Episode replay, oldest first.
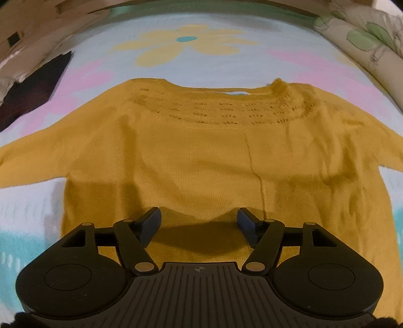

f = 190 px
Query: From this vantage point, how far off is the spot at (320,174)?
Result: 161mm
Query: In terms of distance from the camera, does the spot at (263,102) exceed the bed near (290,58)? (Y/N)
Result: N
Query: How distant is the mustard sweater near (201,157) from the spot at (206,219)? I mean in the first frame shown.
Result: 59mm
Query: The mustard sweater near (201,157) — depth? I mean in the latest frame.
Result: 176mm
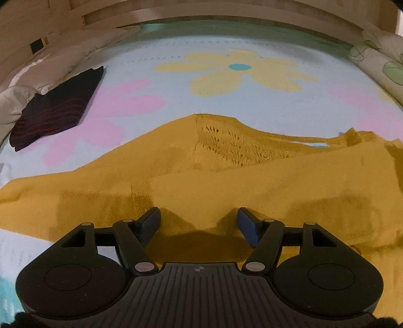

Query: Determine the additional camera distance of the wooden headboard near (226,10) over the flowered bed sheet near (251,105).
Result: 378mm
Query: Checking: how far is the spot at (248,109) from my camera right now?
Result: 247mm
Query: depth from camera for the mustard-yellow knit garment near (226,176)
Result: 155mm
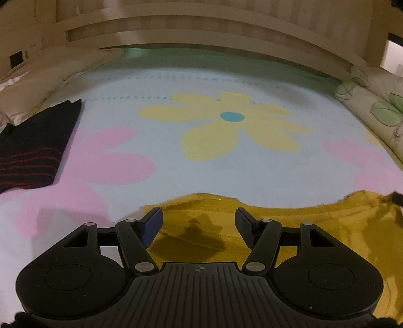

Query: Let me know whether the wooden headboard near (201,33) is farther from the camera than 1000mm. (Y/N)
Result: N
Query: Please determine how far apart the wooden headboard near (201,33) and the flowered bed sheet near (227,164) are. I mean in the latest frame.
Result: 741mm
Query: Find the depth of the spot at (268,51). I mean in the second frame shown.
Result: 420mm
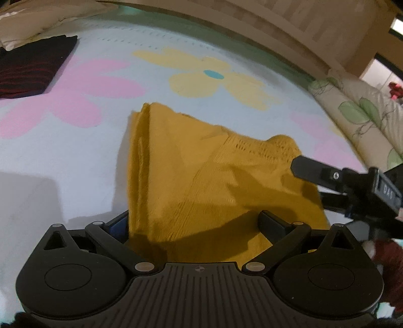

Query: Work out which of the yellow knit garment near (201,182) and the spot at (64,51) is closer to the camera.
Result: the yellow knit garment near (201,182)
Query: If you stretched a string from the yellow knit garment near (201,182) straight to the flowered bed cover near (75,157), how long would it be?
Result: 114mm
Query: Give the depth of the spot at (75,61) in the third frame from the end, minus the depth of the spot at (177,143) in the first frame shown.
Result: 257mm
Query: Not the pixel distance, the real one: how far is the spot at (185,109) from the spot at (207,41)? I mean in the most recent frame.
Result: 479mm
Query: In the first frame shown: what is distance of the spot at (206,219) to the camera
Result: 147mm
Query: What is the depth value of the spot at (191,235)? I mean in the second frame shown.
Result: 134mm
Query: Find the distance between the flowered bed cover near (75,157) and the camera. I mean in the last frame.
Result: 141mm
